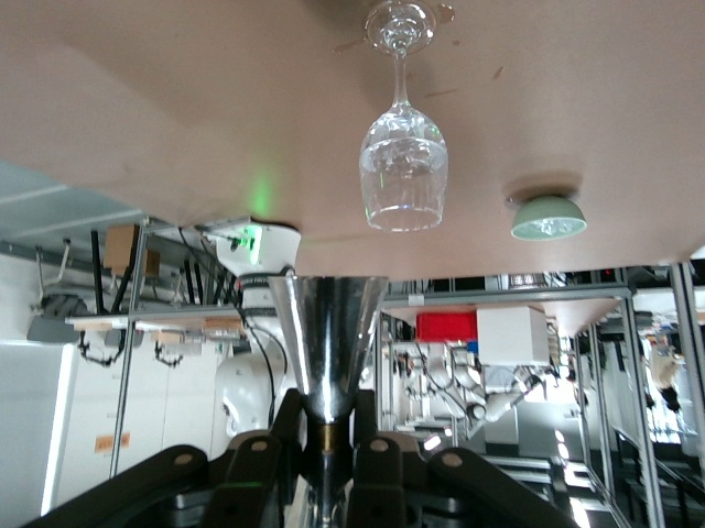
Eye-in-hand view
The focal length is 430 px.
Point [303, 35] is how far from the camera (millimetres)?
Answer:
416 millimetres
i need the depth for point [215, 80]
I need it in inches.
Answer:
19.0 inches
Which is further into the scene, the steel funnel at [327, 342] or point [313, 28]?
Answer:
point [313, 28]
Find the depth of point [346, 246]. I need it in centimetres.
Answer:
115.8 centimetres
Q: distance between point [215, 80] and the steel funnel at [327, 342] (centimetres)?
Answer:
45.3 centimetres
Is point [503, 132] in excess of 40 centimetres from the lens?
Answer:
yes
